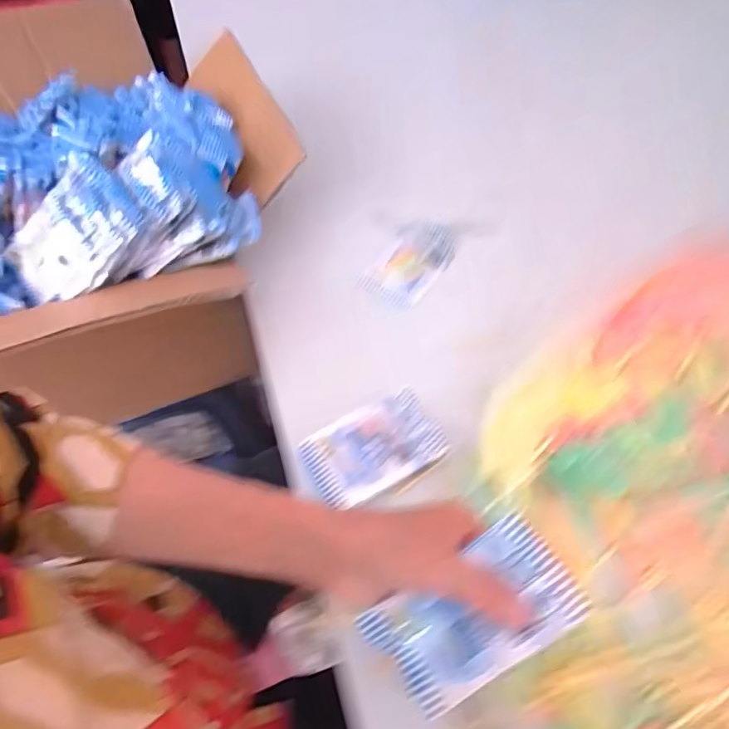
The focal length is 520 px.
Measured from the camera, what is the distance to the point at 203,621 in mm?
482

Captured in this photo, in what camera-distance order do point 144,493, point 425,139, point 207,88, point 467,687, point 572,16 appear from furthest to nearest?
point 425,139
point 572,16
point 207,88
point 144,493
point 467,687

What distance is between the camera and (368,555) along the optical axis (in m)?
0.295

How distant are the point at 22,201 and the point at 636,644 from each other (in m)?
0.661

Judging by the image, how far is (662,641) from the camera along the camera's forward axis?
15.12 inches

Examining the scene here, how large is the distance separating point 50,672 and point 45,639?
1.5 centimetres

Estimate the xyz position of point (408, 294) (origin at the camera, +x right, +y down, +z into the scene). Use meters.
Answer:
(0.047, -0.074, 0.547)

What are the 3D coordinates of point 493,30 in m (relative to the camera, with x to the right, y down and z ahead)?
(0.276, -0.715, 1.113)

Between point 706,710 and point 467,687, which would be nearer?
point 467,687

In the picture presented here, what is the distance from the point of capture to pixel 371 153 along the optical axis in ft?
4.266

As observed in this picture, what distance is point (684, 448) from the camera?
0.421 meters

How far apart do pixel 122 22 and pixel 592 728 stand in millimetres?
861

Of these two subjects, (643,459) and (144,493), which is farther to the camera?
(643,459)

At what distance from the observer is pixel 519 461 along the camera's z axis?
0.421m

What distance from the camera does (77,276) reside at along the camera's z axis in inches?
19.64

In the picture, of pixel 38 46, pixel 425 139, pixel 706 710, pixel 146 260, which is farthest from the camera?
pixel 425 139

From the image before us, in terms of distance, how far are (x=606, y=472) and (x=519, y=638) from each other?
19.1 centimetres

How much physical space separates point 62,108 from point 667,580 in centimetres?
74.1

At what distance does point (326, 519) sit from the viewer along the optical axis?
302 mm

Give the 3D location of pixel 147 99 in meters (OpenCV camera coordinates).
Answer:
(-0.250, -0.306, 0.600)

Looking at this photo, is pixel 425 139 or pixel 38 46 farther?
pixel 425 139

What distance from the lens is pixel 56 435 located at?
32.5cm

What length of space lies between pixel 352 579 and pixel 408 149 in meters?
1.218
